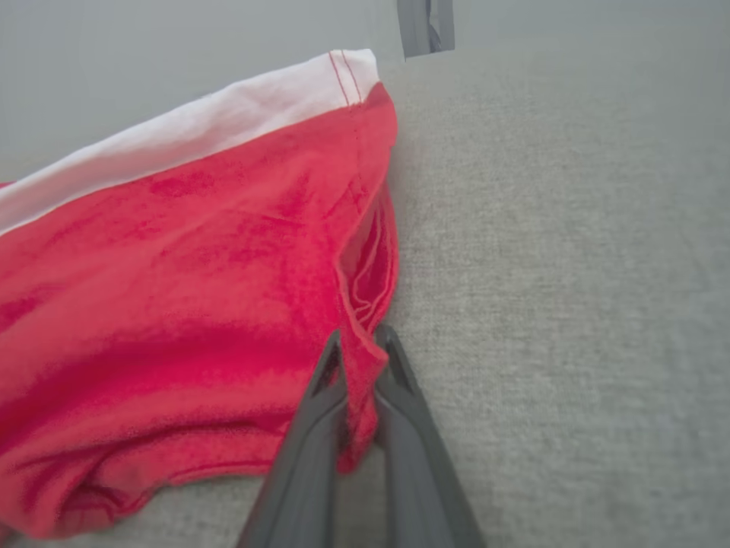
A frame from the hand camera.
closer one (point <365, 58>, point <179, 323>):
point <179, 323>
point <296, 96> camera depth:
15.2 centimetres
closer to camera (point <498, 159> vs point <12, 525>):
point <12, 525>
deeper of point <718, 51> and point <65, 511>:
point <718, 51>
